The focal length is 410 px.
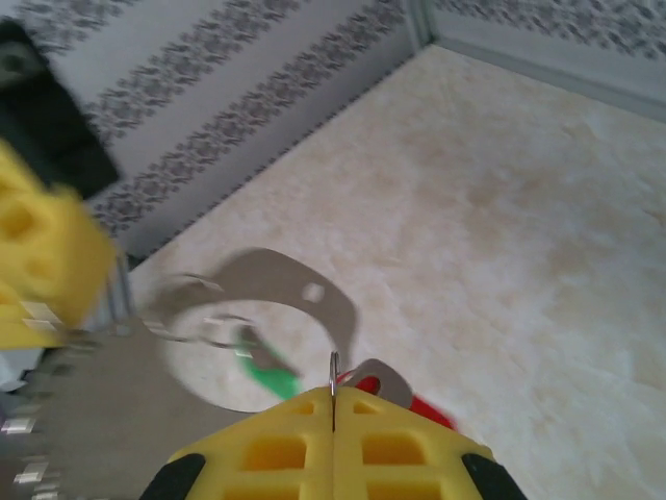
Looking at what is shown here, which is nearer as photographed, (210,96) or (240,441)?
(240,441)

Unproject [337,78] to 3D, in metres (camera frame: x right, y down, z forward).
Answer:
(0.009, -0.341, 0.793)

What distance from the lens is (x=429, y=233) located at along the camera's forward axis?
0.517 meters

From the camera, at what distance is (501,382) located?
0.383 meters

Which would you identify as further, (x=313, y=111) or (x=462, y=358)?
(x=313, y=111)

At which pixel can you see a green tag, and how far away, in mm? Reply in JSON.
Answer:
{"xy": [267, 372], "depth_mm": 496}

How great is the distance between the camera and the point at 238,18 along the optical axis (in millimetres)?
652

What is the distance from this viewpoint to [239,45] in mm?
676

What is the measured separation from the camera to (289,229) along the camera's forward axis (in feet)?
2.065

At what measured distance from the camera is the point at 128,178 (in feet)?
2.334

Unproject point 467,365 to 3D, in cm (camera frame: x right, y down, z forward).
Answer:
(13.3, 11.0, 40.4)

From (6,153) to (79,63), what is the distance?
0.600m

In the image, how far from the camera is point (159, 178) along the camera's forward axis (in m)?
0.737

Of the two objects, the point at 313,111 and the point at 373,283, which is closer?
the point at 373,283

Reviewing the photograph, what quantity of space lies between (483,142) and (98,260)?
0.547 metres

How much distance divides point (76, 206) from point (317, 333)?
15.76 inches

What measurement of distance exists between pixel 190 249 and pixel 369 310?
37.0cm

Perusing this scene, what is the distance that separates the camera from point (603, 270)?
0.403 meters
